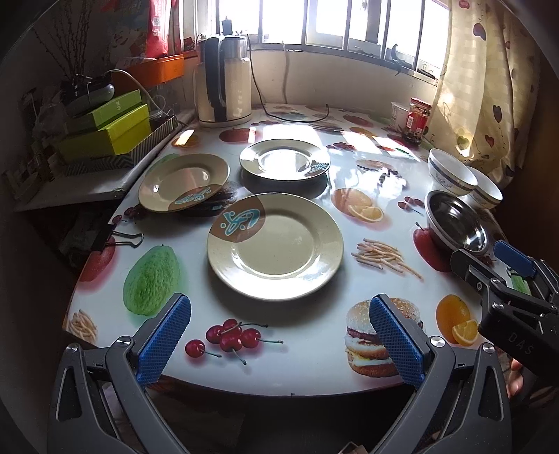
distance pixel (340, 375) to pixel (162, 110) (centimeters)	71.7
depth reading for pixel (340, 375) (centimeters)	14.8
pixel (162, 110) depth value (centimeters)	49.4
pixel (358, 59) depth estimate (centimeters)	49.6
less depth (pixel (131, 151) vs pixel (171, 291))	pixel (171, 291)
